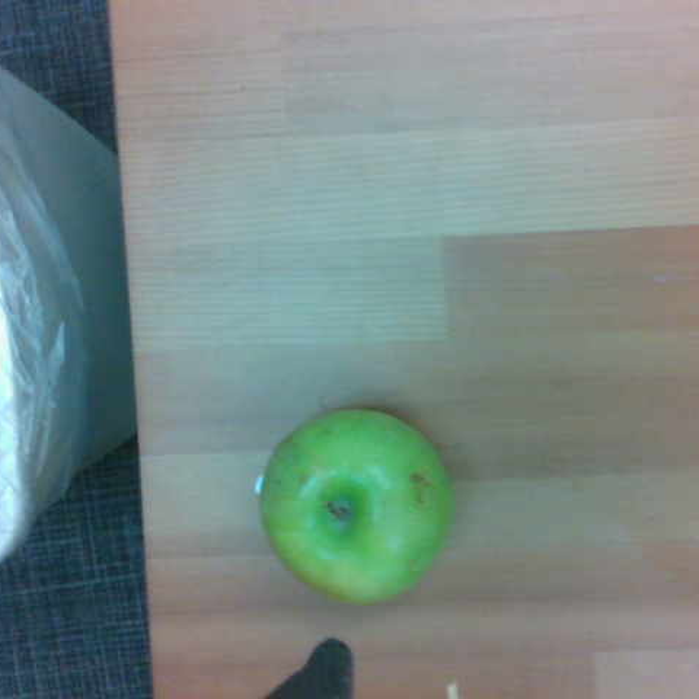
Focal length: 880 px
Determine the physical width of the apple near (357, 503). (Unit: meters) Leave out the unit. 0.067
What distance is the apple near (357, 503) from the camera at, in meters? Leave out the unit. 0.304
